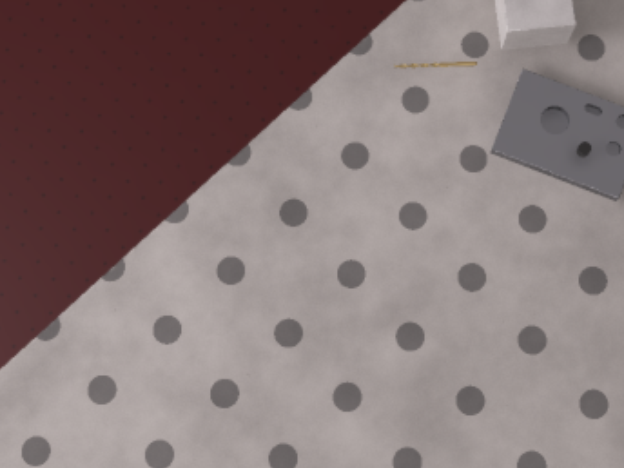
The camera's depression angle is 82°.
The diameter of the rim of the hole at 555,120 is 2 cm.
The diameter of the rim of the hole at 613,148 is 1 cm.
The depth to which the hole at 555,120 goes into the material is 1 cm.
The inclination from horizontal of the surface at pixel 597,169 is 0°.
